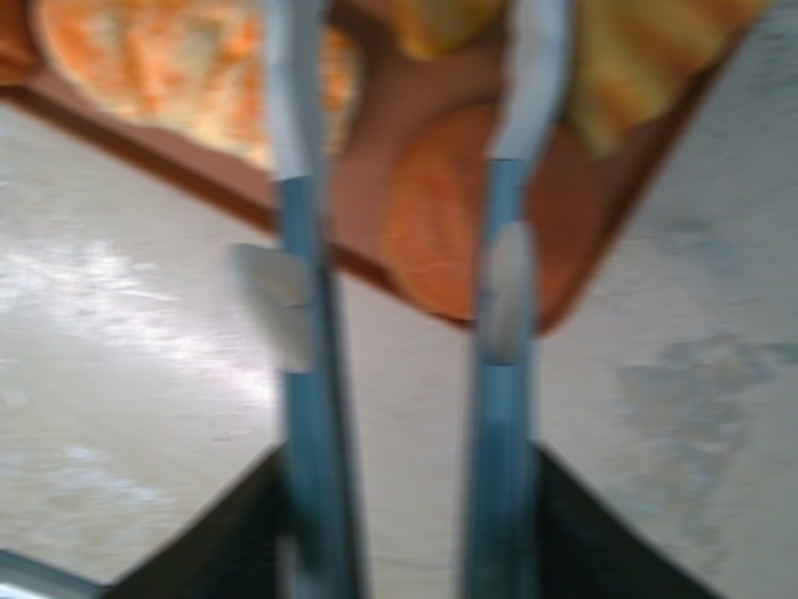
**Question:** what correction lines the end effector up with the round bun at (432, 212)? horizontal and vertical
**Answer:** Right 10 mm / up 15 mm.

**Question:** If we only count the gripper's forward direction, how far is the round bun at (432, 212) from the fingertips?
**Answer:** 112 mm.

